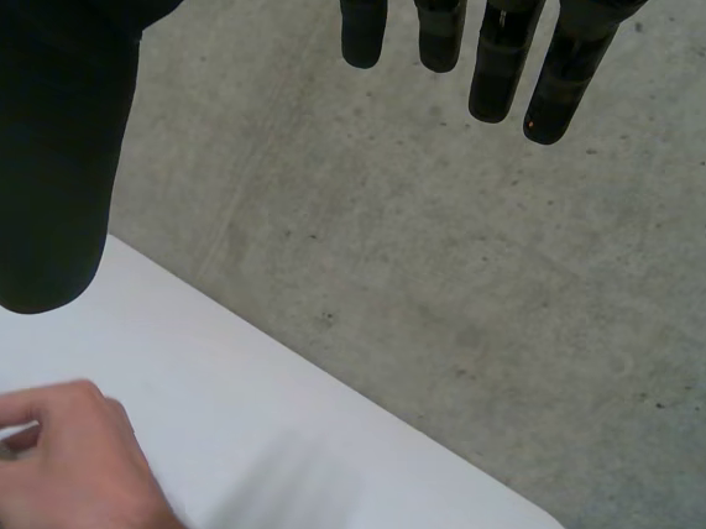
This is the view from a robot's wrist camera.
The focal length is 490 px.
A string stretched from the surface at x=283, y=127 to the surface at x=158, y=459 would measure 460 mm.
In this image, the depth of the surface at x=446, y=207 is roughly 659 mm.
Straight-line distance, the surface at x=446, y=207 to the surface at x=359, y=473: 351 mm.
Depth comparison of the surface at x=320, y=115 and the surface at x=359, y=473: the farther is the surface at x=320, y=115.
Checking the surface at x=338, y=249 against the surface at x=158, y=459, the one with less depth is the surface at x=158, y=459.
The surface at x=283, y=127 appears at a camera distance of 692 mm.
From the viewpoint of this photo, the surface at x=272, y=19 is 671 mm away.
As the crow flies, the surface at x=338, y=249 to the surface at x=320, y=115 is 190 mm.
